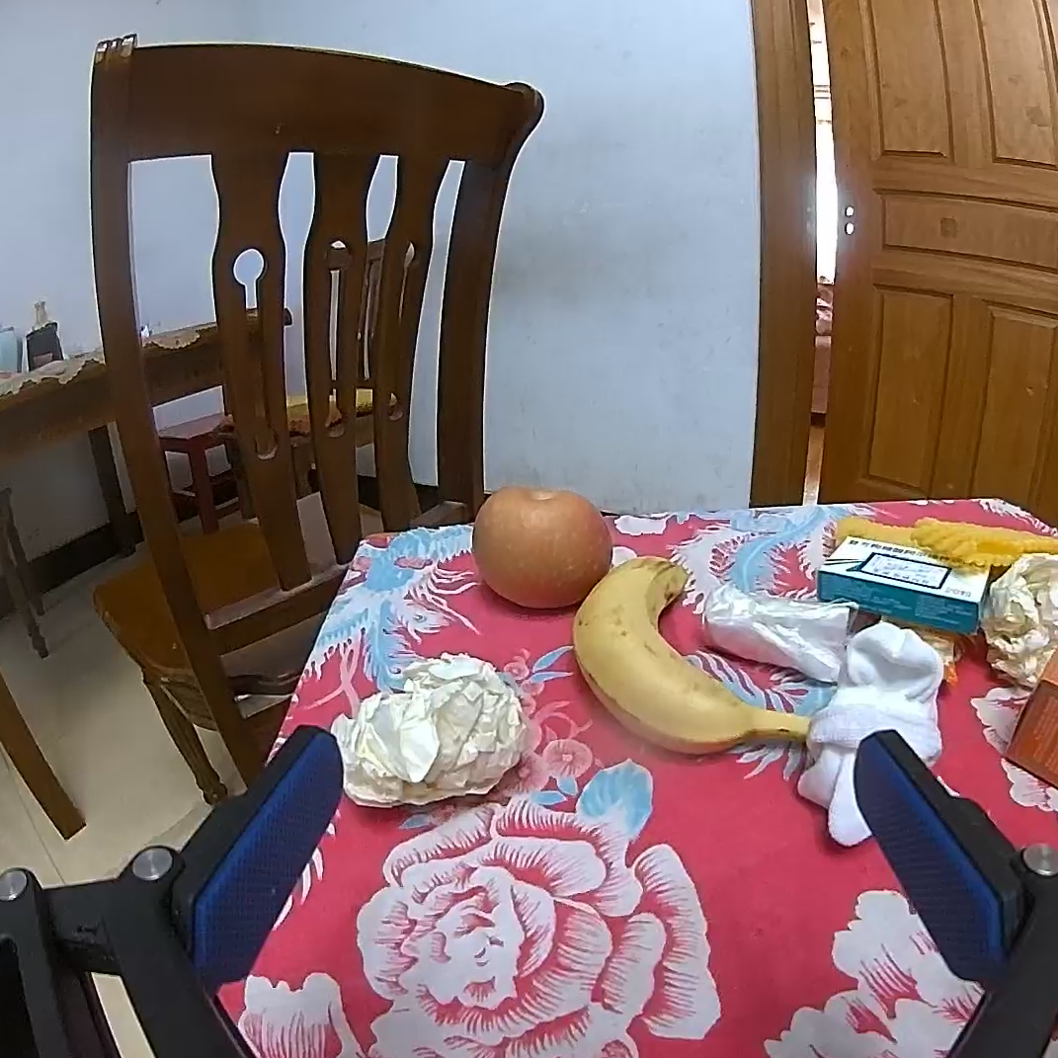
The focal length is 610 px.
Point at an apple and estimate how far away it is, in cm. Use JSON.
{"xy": [543, 546], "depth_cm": 30.7}
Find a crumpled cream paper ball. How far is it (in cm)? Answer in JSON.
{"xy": [435, 729], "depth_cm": 18.6}
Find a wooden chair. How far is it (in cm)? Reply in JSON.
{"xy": [333, 325], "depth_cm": 43.1}
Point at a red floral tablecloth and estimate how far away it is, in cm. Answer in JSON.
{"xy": [551, 932], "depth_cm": 16.0}
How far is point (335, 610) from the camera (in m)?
0.333
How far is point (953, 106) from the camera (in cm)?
104.3
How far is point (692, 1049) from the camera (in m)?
0.122
